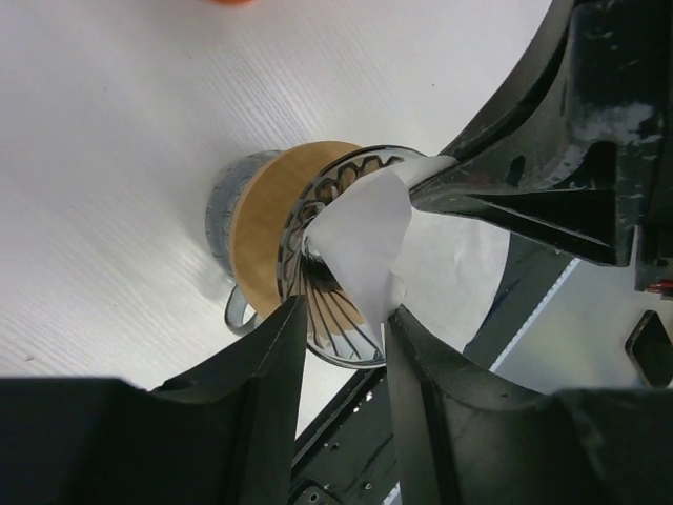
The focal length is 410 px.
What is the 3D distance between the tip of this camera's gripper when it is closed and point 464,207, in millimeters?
59

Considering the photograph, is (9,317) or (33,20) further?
(9,317)

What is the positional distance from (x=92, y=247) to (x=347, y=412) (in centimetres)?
27.4

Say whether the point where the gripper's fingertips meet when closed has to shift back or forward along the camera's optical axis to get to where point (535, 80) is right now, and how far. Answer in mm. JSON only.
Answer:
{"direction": "back", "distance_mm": 55}

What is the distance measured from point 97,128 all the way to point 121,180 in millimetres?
36

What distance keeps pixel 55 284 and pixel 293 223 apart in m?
0.201

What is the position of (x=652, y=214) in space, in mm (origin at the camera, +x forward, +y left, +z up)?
(85, -65, 8)

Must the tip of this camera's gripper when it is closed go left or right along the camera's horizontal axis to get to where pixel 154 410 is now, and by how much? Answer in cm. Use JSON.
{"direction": "left", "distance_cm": 1.8}

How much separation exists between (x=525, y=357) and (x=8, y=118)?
1.829 feet

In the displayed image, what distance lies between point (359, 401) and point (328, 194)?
287 millimetres

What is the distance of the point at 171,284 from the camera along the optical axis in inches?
12.17

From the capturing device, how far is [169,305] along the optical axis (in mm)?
311

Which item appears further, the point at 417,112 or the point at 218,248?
the point at 417,112

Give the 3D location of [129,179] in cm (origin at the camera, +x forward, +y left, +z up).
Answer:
(28.3, 14.7, 5.1)

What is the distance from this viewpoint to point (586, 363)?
1.931 feet

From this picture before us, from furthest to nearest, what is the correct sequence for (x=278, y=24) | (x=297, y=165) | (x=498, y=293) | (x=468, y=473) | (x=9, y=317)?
(x=498, y=293) → (x=278, y=24) → (x=9, y=317) → (x=297, y=165) → (x=468, y=473)

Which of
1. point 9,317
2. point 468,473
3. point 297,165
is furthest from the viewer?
point 9,317

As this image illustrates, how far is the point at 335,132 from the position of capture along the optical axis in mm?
348

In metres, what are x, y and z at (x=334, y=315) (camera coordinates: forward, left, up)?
(0.233, 0.004, -0.035)

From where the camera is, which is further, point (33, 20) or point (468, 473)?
point (33, 20)

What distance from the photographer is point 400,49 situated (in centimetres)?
36.2

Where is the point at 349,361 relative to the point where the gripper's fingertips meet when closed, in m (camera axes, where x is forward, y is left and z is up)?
(0.055, -0.003, -0.034)

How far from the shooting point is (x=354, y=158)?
0.601ft

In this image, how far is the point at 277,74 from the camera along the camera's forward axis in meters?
0.317

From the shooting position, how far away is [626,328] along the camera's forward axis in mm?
620

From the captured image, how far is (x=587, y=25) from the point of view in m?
0.060

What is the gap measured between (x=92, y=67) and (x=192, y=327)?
0.193 m
